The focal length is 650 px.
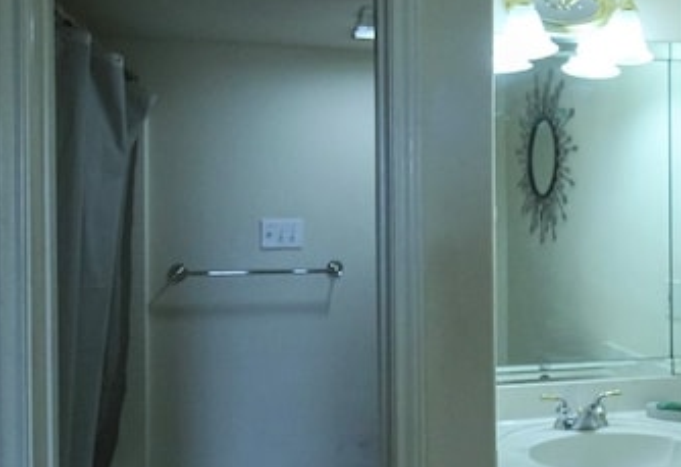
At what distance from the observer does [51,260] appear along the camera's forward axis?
1260mm

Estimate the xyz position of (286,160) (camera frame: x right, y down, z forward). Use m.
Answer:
(-0.20, -0.28, 2.56)

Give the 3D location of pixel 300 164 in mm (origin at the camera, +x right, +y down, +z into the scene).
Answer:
(-142, -269, 2563)

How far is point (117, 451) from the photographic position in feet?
8.47

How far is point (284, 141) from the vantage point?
256cm

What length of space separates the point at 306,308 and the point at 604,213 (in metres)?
1.24

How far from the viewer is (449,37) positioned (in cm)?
120

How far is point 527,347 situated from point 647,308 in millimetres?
389

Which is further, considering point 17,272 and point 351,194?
point 351,194

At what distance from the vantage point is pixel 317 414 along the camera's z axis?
263cm

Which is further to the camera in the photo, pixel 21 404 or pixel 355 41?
pixel 355 41

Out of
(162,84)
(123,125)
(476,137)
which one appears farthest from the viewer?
(162,84)

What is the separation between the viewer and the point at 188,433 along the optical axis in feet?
8.54

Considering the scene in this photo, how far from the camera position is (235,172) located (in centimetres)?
255

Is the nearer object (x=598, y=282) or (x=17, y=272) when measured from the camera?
(x=17, y=272)

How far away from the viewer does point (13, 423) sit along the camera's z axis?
47.5 inches

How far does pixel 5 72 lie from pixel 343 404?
182 cm

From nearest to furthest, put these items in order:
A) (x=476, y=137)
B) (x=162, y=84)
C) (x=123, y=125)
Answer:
(x=476, y=137), (x=123, y=125), (x=162, y=84)

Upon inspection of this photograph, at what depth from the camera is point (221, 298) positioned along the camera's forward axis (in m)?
2.58

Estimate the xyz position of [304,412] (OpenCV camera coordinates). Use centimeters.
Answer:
(-13, 71, 262)

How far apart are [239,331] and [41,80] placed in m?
1.50

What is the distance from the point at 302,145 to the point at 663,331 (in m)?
1.47

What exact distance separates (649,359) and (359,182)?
127cm
